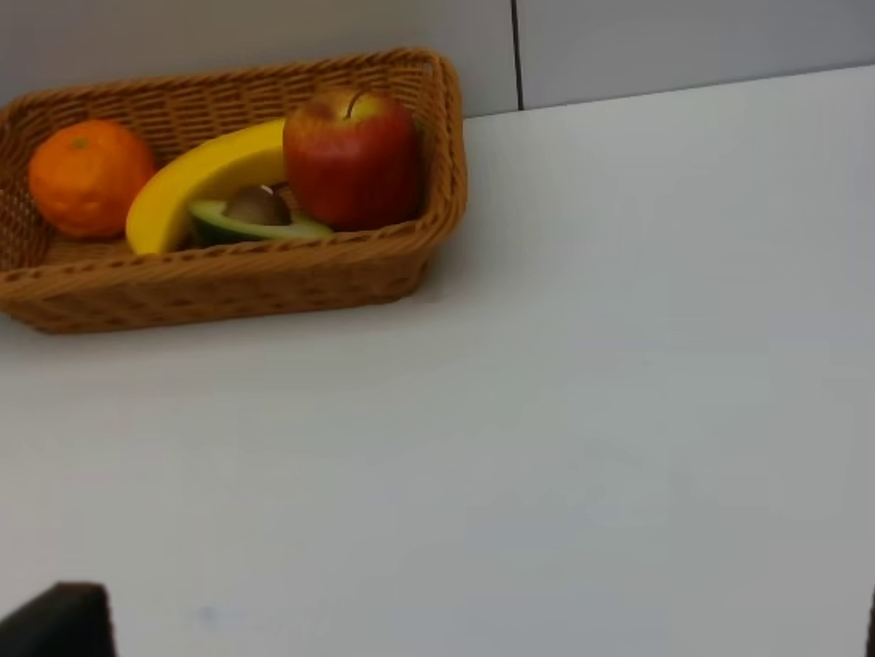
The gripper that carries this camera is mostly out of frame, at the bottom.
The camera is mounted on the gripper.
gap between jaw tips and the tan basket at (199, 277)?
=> 40.0 centimeters
